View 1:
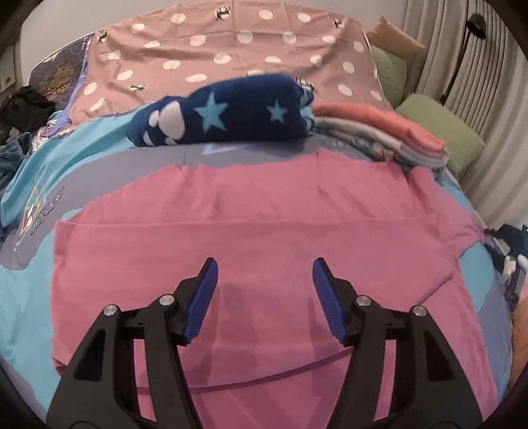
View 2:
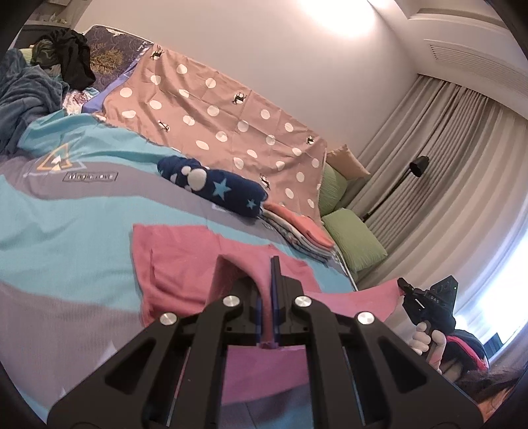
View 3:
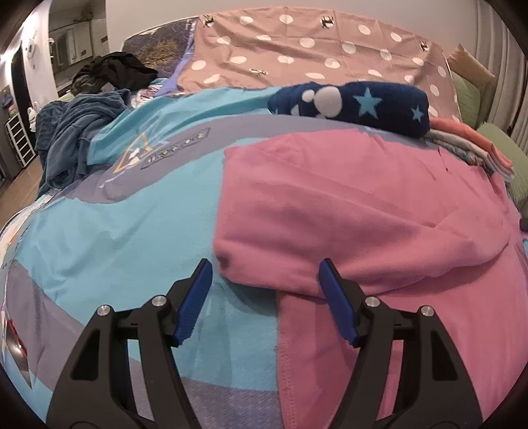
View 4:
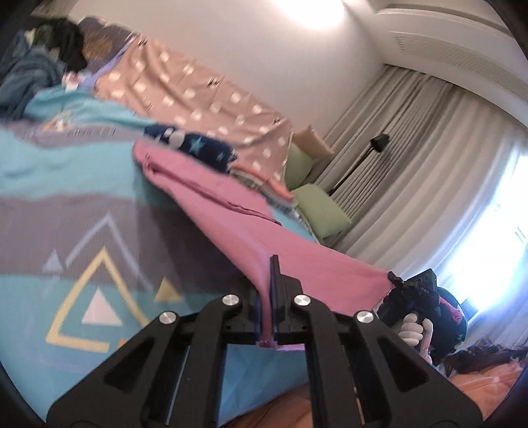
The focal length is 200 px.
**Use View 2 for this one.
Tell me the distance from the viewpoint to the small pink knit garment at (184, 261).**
31.7 centimetres.

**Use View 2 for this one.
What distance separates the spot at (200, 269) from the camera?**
32.8 centimetres.

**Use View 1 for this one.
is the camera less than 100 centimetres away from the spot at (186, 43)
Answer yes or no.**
Yes.

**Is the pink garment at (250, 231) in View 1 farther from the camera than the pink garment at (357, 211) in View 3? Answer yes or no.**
Yes.

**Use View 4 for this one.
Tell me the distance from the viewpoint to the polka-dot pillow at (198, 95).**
111.2 centimetres.

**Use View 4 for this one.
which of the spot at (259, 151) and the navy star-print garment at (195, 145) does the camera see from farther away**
The spot at (259, 151).

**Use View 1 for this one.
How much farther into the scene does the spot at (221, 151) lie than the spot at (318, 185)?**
3.8 centimetres.

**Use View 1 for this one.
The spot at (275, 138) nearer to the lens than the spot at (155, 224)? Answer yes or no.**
No.

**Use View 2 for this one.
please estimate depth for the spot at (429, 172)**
114.0 centimetres.

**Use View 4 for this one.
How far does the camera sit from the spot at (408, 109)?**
131.2 centimetres.

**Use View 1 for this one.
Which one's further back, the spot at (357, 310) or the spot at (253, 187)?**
The spot at (253, 187).

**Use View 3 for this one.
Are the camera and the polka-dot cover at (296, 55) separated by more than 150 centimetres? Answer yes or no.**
No.

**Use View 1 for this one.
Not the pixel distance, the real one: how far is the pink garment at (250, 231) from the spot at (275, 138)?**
16.3 centimetres.

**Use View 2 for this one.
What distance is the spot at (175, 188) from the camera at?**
50.1 centimetres.

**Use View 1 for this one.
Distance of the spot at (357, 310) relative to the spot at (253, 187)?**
15.9 centimetres.

